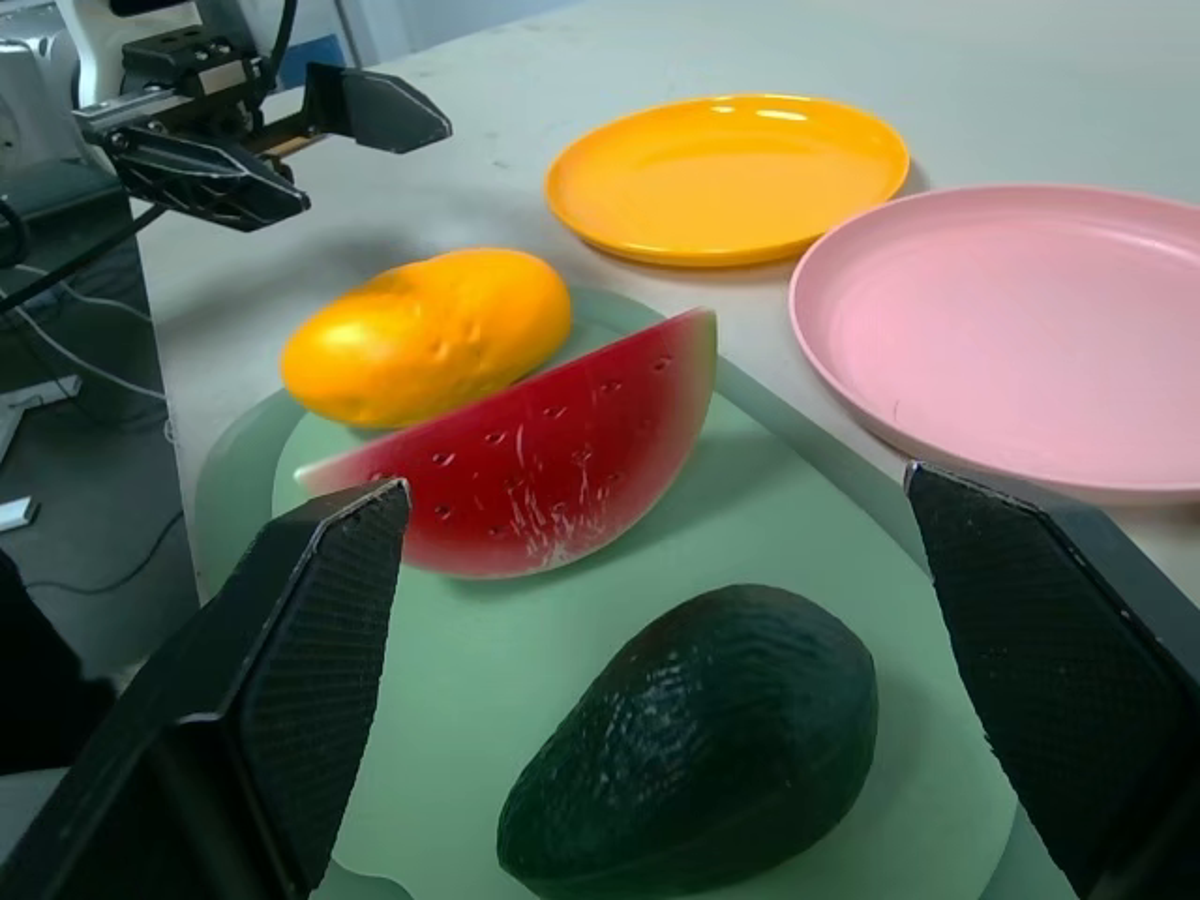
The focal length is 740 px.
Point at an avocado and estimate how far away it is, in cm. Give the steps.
Pixel: (704, 752)
Endpoints: (592, 682), (805, 850)
Size in the image = sqrt((805 - 592)^2 + (850 - 682)^2) = 271 px
True size ≈ 5.2 cm
Depth = focal length * true size / size in the image = 740 * 5.2 / 271 = 14.2 cm
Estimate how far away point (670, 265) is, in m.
0.346
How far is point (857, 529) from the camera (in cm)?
22.1
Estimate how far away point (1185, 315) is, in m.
0.261
